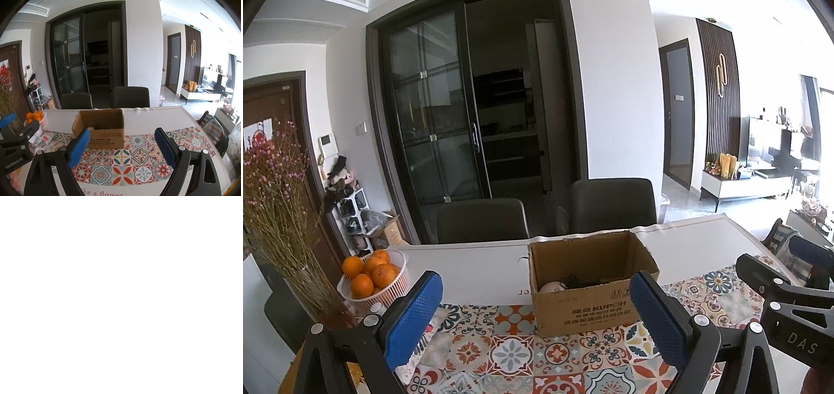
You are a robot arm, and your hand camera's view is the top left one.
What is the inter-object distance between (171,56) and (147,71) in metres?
2.546

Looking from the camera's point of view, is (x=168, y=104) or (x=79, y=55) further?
(x=168, y=104)

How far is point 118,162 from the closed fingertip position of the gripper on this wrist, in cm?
33.0

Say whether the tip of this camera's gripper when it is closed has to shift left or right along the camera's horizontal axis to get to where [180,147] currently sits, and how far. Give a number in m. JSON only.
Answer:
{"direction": "right", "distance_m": 0.055}

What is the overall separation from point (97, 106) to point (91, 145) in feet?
6.062

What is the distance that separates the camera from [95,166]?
342 mm

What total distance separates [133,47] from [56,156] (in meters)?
1.489

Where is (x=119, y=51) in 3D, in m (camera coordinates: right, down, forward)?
(-0.036, -0.918, 1.438)

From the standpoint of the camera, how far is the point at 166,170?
0.990ft

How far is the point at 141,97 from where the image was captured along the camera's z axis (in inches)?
35.36

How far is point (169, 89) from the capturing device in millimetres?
3227

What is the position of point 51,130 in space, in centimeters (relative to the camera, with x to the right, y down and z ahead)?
(-51.8, 19.6, 52.0)

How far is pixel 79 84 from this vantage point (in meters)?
1.614

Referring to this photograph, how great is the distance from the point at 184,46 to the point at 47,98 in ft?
11.992

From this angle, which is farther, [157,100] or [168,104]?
[168,104]

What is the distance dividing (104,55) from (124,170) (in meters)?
3.414

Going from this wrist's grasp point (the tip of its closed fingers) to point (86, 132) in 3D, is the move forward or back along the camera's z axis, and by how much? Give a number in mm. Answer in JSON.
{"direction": "back", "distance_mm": 24}

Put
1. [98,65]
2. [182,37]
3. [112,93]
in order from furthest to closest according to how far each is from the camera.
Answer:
1. [98,65]
2. [182,37]
3. [112,93]

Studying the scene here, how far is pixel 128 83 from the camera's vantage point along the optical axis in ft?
4.965

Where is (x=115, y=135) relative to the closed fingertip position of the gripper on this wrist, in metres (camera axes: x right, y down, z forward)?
(-0.031, 0.099, 0.246)

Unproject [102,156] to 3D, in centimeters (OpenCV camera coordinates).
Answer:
(-9.3, 25.4, 39.4)

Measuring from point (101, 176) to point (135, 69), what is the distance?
1421 millimetres

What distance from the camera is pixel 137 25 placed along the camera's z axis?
103.4 centimetres

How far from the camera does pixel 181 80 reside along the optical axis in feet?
7.549

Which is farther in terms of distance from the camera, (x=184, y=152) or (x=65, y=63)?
(x=65, y=63)

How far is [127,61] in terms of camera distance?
132.7cm

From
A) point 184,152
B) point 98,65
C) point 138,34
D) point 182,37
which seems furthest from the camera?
point 98,65
